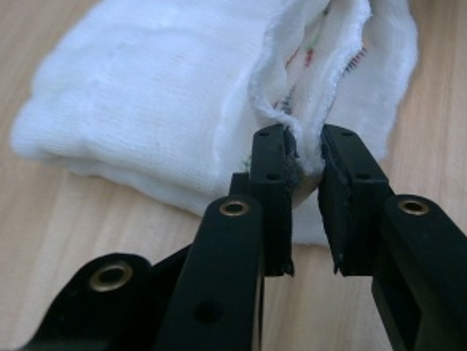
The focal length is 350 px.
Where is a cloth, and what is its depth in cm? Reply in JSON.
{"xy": [209, 56], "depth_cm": 13.2}
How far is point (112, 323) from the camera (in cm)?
5.1
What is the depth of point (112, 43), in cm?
13.0
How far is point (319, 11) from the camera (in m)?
0.128
